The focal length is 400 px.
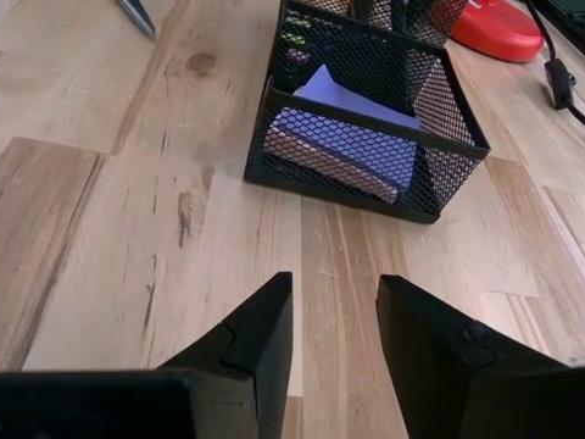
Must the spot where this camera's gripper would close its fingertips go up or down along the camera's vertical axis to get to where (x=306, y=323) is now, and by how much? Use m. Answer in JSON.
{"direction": "down", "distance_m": 0.022}

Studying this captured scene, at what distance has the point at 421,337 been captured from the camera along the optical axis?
0.243 feet

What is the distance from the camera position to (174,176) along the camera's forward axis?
187 millimetres

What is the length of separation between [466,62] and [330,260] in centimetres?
31.3

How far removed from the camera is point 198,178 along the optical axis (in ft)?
0.624

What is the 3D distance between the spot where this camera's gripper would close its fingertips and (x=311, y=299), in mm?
55

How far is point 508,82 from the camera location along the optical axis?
15.08 inches

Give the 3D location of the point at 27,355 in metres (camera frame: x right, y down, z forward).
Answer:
(-0.081, 0.042, 0.122)

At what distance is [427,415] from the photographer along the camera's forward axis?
0.238ft

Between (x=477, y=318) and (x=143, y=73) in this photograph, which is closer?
(x=477, y=318)

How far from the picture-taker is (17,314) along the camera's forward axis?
13.0 centimetres

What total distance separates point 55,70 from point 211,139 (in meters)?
0.093

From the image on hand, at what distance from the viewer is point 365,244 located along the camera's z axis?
0.190 metres

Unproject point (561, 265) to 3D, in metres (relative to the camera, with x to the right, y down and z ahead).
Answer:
(0.153, 0.026, 0.220)

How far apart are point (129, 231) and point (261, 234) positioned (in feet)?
0.179

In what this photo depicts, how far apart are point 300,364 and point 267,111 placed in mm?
104

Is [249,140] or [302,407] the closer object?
[302,407]

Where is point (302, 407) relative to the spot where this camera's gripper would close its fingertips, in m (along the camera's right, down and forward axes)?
(-0.010, 0.045, 0.024)

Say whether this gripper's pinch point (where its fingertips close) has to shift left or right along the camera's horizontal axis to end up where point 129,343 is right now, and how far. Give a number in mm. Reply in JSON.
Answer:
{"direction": "left", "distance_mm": 67}

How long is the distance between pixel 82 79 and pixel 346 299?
0.182 m

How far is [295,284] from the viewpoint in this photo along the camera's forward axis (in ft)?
0.540

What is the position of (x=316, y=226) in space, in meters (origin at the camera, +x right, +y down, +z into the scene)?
(0.011, 0.003, 0.190)

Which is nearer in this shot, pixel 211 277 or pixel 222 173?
pixel 211 277

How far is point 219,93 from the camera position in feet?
0.792

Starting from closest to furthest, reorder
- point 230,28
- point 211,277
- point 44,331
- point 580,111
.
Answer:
1. point 44,331
2. point 211,277
3. point 230,28
4. point 580,111

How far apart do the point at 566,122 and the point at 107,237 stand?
15.48 inches

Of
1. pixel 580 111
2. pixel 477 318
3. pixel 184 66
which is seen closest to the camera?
pixel 477 318
